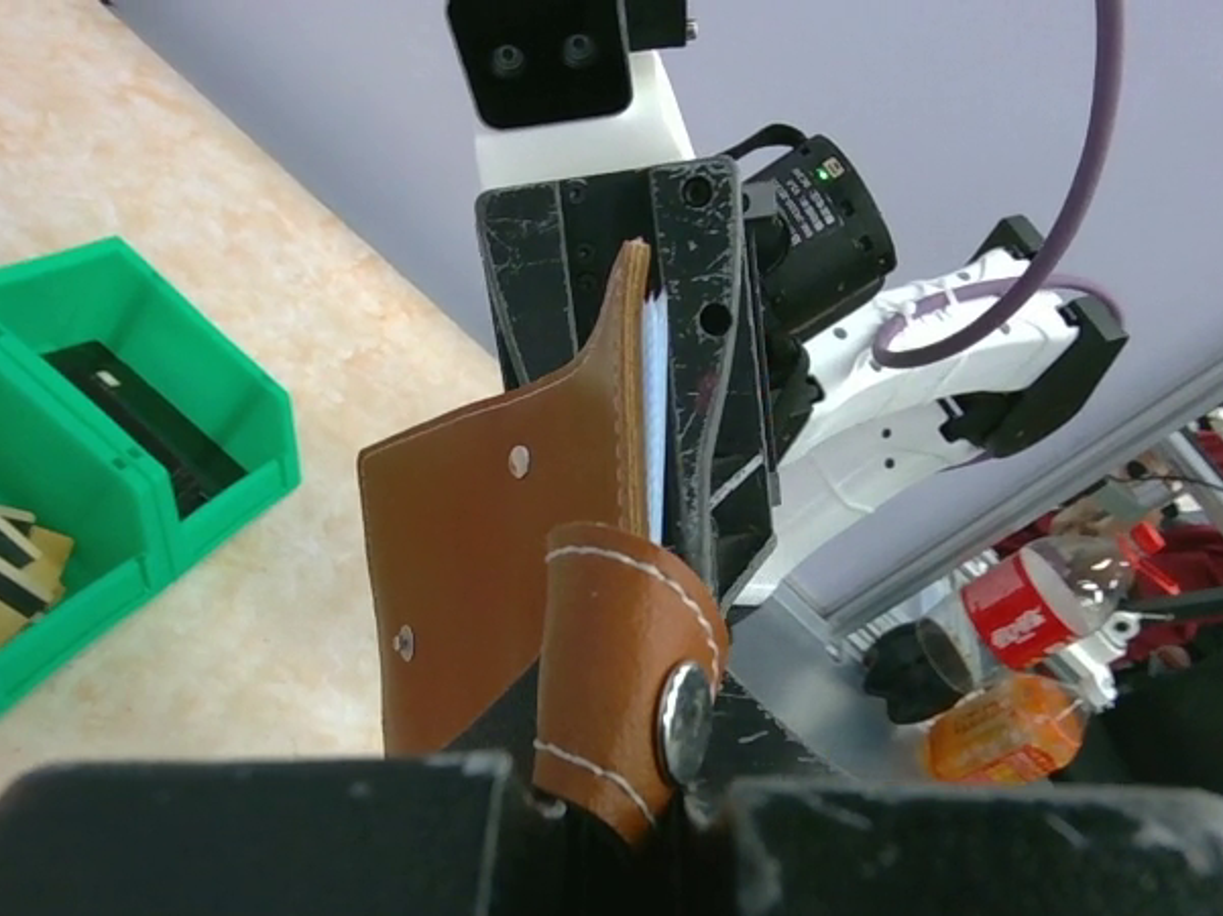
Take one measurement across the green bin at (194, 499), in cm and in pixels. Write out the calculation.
Real size: about 18.3 cm
Opposite edges: (43, 259), (257, 515)
Size in pixels = sqrt((257 - 43)^2 + (515 - 259)^2) = 334 px
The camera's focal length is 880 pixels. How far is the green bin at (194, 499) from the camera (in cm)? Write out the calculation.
Distance from the camera = focal length * real size / size in pixels = 880 * 18.3 / 334 = 48.2 cm
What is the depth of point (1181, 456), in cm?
100.3
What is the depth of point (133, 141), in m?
0.715
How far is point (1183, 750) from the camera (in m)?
2.512
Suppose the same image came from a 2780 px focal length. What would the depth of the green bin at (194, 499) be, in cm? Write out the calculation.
Distance from the camera = focal length * real size / size in pixels = 2780 * 18.3 / 334 = 152.3 cm
